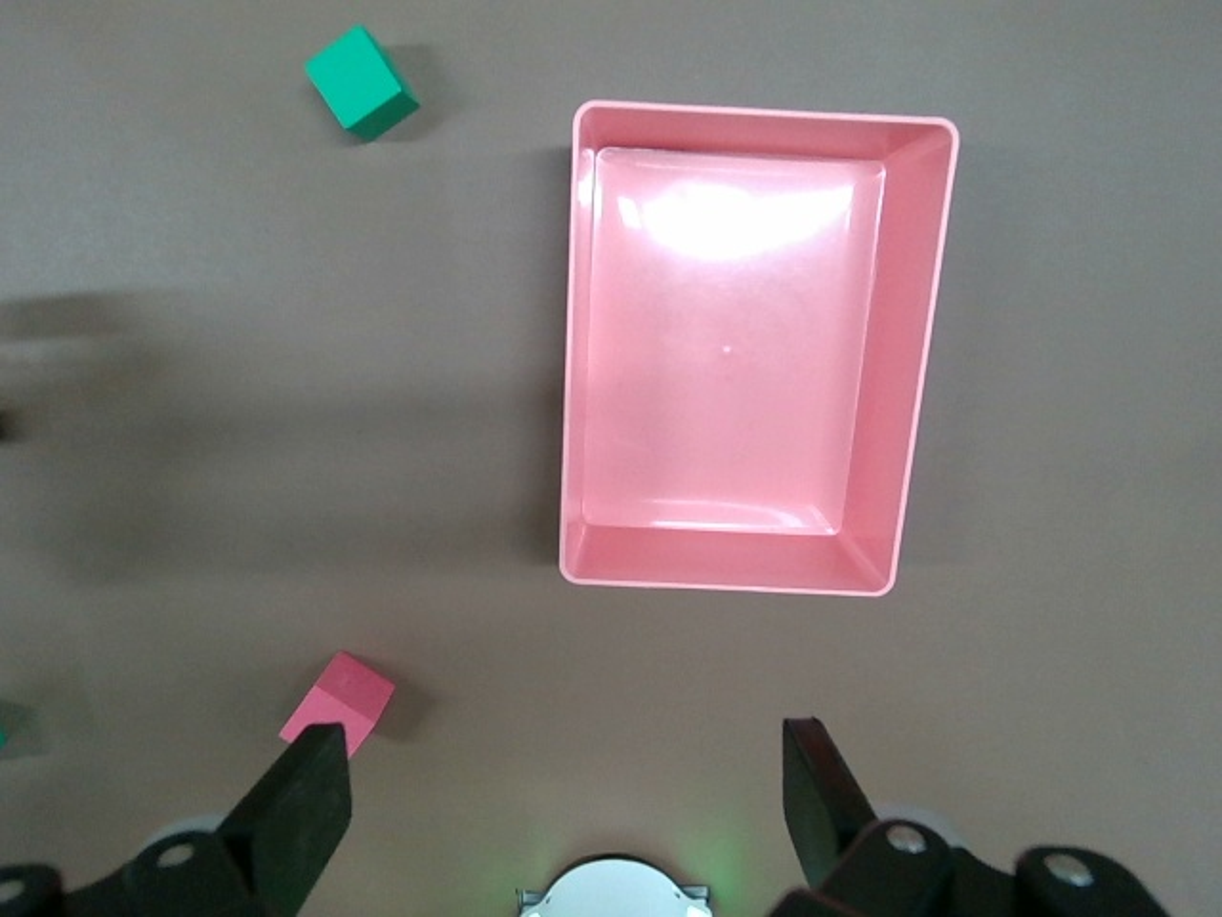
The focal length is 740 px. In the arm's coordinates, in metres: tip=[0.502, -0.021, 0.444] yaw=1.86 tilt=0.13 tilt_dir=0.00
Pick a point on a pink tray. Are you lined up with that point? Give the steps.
Pink tray: at (917, 362)
Where the gripper would land: (616, 405)
Gap right in the picture ≈ 0.209 m
Gap up in the picture ≈ 0.042 m
Picture right, in the arm's axes = (cos(yaw), sin(yaw)) = (cos(1.86), sin(1.86)) = (-0.285, 0.958)
Picture up, in the arm's axes = (-sin(yaw), cos(yaw)) = (-0.958, -0.285)
Move = gap right × picture right + gap up × picture up = 0.209 × (-0.285, 0.958) + 0.042 × (-0.958, -0.285) = (-0.100, 0.188) m
Goal = tip + move = (0.502, -0.021) + (-0.100, 0.188) = (0.402, 0.167) m
Distance to move = √((-0.100)² + 0.188²) = 0.213 m
Lined up (within 0.02 m)? 0.213 ≥ 0.02, so no
